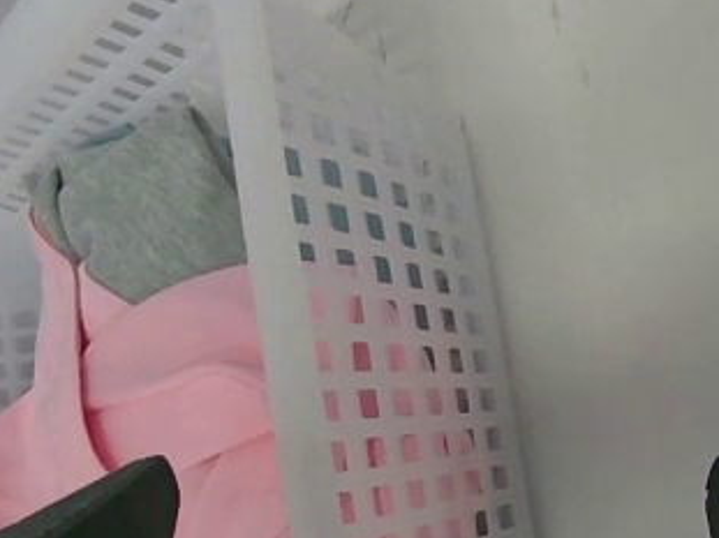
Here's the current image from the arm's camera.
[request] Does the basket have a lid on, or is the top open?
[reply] Open top
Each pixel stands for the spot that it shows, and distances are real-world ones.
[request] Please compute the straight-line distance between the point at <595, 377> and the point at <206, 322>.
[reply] 10.3 centimetres
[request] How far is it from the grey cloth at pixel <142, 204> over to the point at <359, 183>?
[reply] 8.2 centimetres
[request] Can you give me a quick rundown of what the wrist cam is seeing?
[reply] A white plastic basket with a grid of holes in its sides holds some soft fabric items, one pink and one grey. It sits next to a plain whitish surface. Dark gripper tips show at the lower left and right edges.
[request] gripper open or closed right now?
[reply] Open
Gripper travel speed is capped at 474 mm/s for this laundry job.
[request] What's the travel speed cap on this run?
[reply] 474 mm/s
